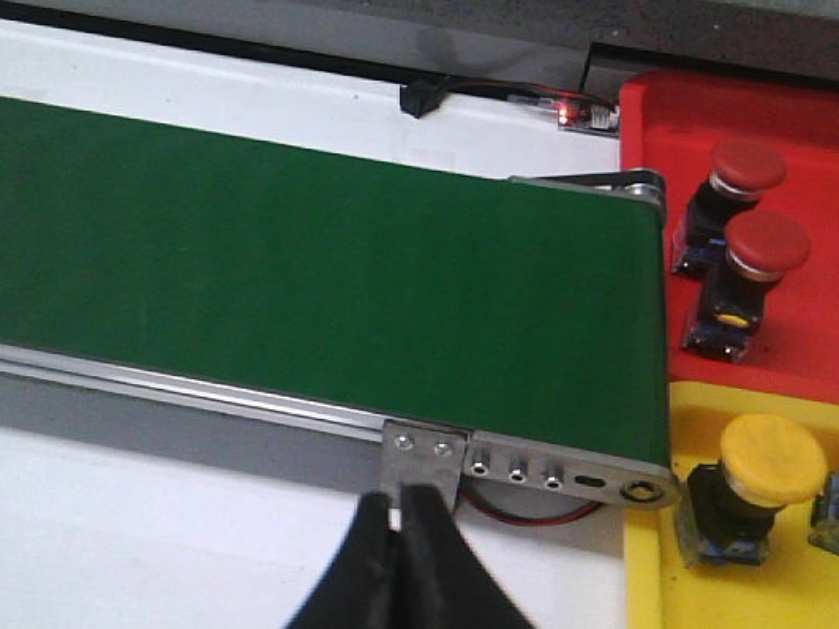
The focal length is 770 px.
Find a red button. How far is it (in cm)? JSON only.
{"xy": [746, 163], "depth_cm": 39.5}
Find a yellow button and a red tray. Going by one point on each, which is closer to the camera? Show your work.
Yellow button: at (773, 459), depth ≈ 28.7 cm
Red tray: at (827, 345), depth ≈ 42.2 cm
Depths: 28.7 < 42.2
Answer: yellow button
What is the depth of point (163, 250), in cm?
35.0
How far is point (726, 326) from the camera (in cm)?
38.9
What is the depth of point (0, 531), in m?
0.338
